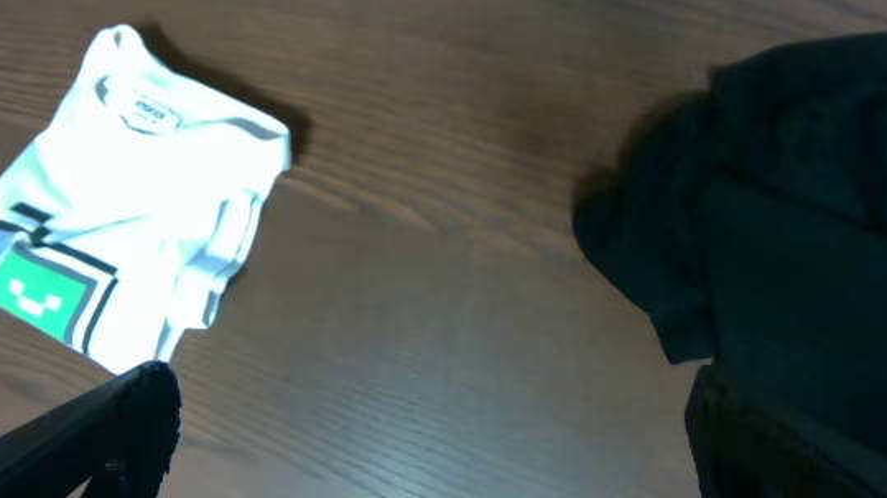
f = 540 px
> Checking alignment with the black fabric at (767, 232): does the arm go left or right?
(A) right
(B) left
A
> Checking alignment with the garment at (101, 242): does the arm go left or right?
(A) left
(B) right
A
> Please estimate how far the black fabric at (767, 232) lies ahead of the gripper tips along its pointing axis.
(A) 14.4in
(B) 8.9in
B
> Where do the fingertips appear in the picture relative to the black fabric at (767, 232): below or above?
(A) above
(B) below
B
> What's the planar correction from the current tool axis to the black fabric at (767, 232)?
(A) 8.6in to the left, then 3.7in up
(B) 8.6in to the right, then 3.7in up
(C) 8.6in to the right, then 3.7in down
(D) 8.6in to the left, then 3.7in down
C
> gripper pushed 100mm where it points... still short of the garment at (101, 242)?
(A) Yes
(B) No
A
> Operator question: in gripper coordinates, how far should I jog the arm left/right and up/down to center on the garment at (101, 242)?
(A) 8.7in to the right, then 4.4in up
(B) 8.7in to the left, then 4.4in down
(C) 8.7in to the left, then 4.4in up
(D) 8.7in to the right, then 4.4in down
B
